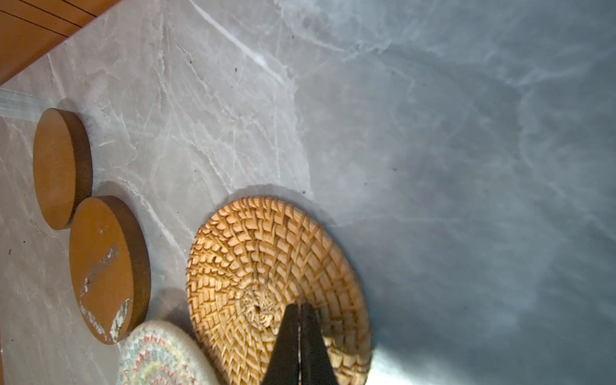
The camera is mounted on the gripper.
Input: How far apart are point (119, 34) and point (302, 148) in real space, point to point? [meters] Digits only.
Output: 0.182
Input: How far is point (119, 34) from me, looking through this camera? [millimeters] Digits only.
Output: 165
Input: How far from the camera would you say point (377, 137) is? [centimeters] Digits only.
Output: 8.7
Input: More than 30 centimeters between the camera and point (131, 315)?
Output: No.
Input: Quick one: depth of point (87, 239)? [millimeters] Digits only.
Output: 180
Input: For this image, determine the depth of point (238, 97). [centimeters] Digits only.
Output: 11.6
